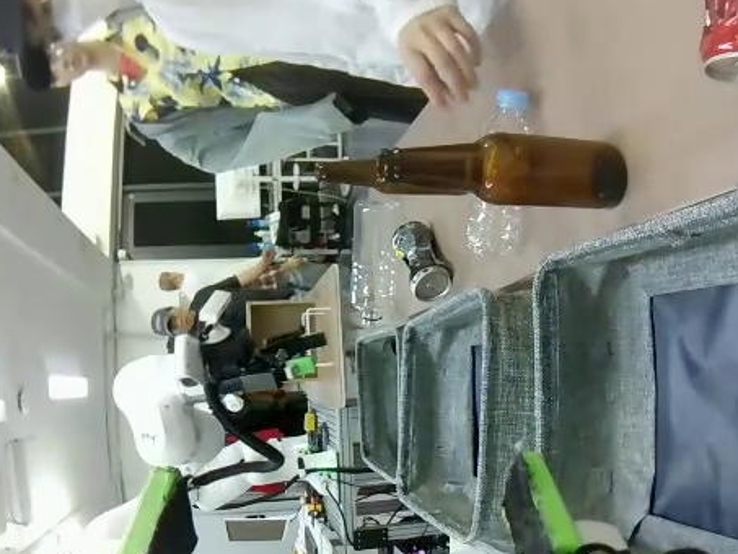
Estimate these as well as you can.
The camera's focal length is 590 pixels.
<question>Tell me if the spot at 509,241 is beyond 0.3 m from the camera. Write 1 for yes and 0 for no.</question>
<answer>1</answer>
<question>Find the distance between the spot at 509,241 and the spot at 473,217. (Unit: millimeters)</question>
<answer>My estimate is 101 mm.</answer>
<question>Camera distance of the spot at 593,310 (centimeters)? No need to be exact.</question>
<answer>Its depth is about 42 cm.</answer>
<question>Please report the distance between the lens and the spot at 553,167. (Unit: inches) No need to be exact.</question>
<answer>The camera is 16 in from the spot at 553,167.</answer>
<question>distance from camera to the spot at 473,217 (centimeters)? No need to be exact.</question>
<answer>The spot at 473,217 sits about 73 cm away.</answer>
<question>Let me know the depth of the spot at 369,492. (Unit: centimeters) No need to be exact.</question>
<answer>Somewhere near 239 cm.</answer>
